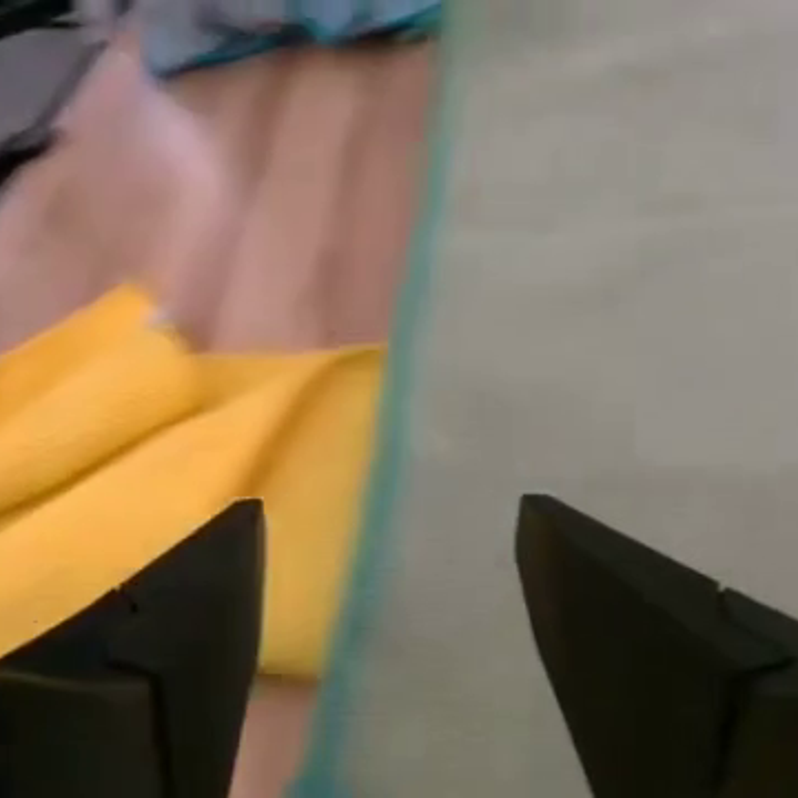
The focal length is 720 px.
Question: If the goal is to get the cloth @ (207, 43) nearer the photo's vertical midline, should I tap its left or right side?
Answer: left

Question: For the shortest reach from an image edge to the yellow towel @ (91, 444), should the arm enter from the left or right edge?
Answer: left

